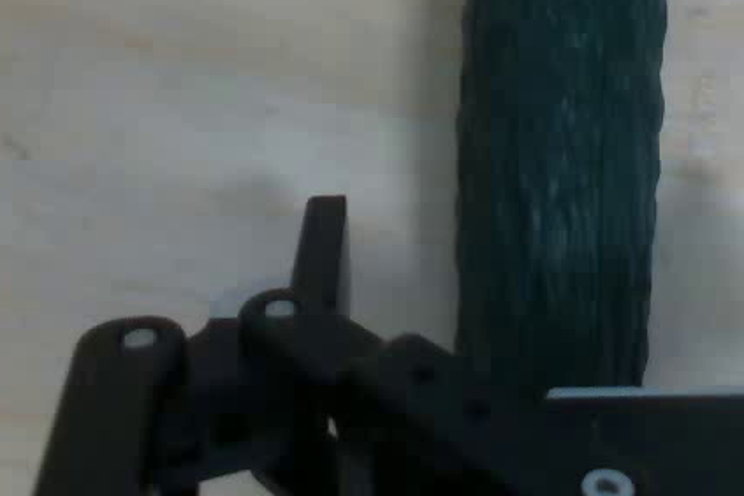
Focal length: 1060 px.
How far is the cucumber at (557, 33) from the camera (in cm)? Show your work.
Real size ≈ 3.7 cm
Edges: (462, 26), (662, 41)
Apparent size = √((662 - 462)² + (41 - 26)²) = 201 px
Distance from the camera = focal length × real size / apparent size = 1060 × 3.7 / 201 = 19.5 cm
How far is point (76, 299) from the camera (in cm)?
21.0
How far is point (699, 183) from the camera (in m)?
0.22
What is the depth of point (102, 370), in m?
0.12
